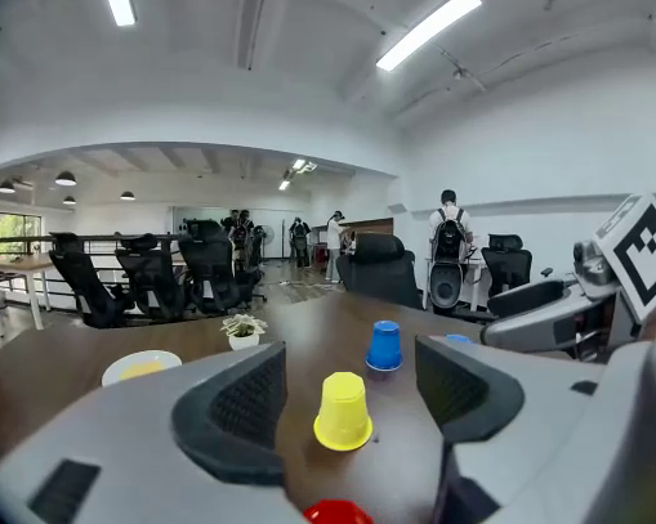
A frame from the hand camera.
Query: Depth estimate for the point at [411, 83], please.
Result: around 196 centimeters
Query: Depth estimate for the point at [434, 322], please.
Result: around 53 centimeters
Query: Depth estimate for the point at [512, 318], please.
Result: around 12 centimeters
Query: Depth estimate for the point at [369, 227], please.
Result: around 411 centimeters
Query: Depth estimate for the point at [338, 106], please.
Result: around 245 centimeters
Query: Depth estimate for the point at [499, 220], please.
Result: around 183 centimeters
